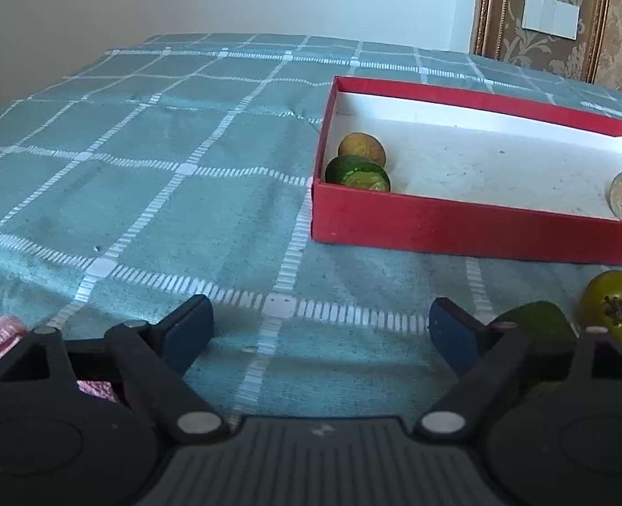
What depth does the camera see the spot at (x=75, y=99) at (m)? Reply in plain English.
Answer: It's about 0.365 meters away.
how far apart the spot at (x=75, y=99) and the spot at (x=272, y=349)
Report lengths in m. Reply in plain English.
Answer: roughly 0.369 meters
Looking at this photo, what's the depth of the spot at (x=342, y=81) (m)? Reply in plain English.
Answer: Maybe 0.326 meters.
